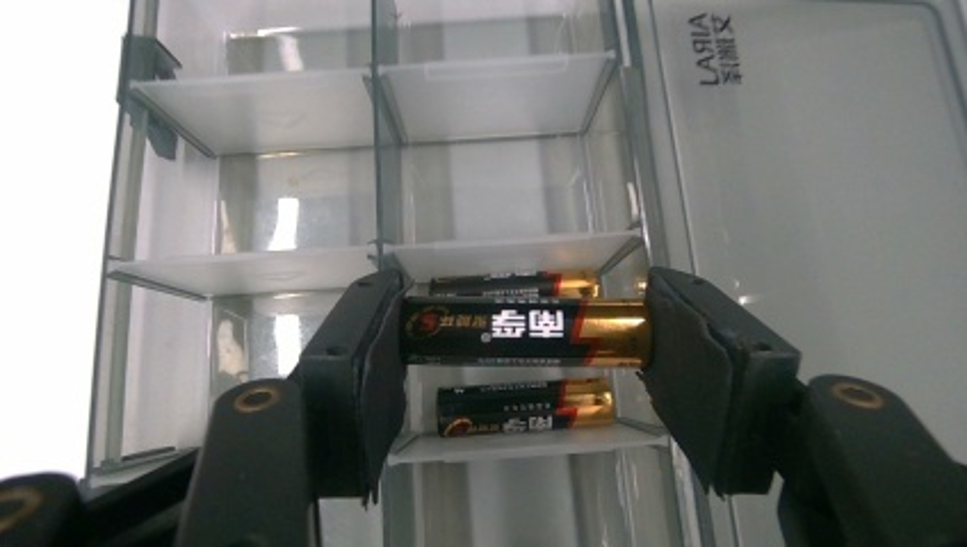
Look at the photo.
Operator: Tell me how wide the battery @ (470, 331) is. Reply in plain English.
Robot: It measures about 1.1 cm.
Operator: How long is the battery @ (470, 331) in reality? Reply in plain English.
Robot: I make the battery @ (470, 331) about 4.2 cm.
